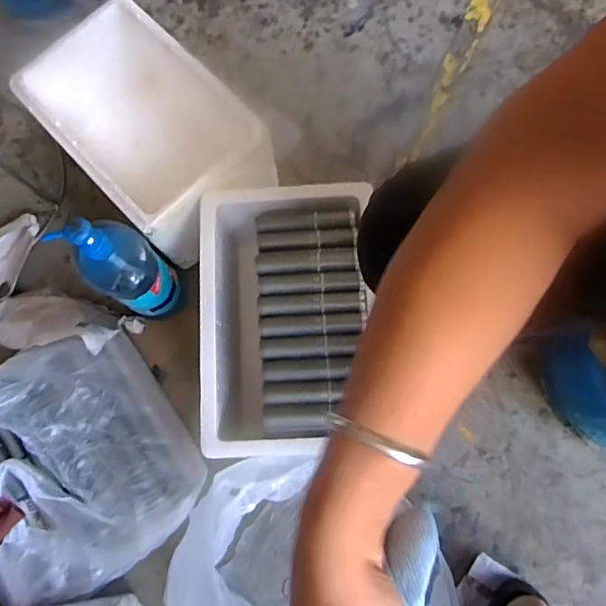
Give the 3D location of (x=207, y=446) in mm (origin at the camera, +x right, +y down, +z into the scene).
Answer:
(-109, 164, 602)

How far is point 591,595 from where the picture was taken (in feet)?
2.227

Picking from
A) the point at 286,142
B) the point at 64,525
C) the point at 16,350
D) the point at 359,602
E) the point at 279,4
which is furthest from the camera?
the point at 279,4

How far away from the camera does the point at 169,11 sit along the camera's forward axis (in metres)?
0.977

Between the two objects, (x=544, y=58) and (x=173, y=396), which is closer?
(x=173, y=396)

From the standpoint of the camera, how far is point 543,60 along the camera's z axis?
2.928ft

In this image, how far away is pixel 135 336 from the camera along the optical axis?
800 millimetres

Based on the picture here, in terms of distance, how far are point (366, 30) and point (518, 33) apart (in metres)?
0.260

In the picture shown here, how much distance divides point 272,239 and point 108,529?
43.6 cm

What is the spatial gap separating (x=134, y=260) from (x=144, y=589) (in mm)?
439

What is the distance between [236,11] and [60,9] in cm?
30.8

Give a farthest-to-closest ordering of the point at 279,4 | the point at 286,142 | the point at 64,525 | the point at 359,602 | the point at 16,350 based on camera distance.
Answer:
the point at 279,4, the point at 286,142, the point at 16,350, the point at 64,525, the point at 359,602

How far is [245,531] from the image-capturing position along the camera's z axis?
28.52 inches

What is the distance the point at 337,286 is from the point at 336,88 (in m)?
0.421

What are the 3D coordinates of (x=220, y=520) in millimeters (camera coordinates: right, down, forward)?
(-97, 255, 615)

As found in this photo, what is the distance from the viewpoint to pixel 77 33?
76.2cm

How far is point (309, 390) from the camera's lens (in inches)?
23.74

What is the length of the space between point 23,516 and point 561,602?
0.704 m

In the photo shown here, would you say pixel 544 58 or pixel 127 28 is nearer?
pixel 127 28

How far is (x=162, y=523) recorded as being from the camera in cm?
67.4

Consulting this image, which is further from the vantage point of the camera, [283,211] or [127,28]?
[127,28]

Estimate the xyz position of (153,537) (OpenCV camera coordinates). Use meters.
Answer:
(-0.192, 0.301, 0.674)

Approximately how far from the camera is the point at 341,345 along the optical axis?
618mm
